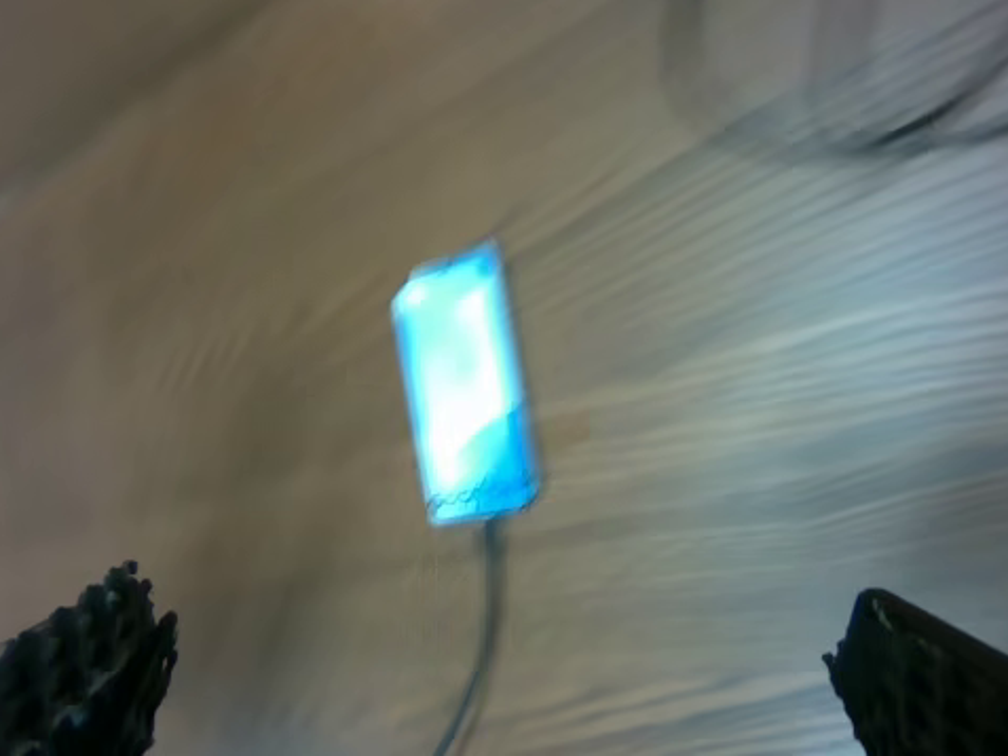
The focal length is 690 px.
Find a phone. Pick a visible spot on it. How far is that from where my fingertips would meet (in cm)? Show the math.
Where the fingertips would meet: pixel (514, 624), depth ~ 9.5 cm
Phone: pixel (449, 309), depth ~ 43.5 cm
Ahead = object depth - fingertip depth = 43.5 - 9.5 = 34.0 cm
Right of the fingertips ~ -4.2 cm
Down from the fingertips ~ -7.5 cm
Total distance = sqrt(ahead**2 + right**2 + down**2) = sqrt(34.0**2 + (-4.2)**2 + (-7.5)**2) = 35.1 cm
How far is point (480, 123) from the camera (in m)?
0.439
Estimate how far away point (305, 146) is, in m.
0.518
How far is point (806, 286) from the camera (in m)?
0.340
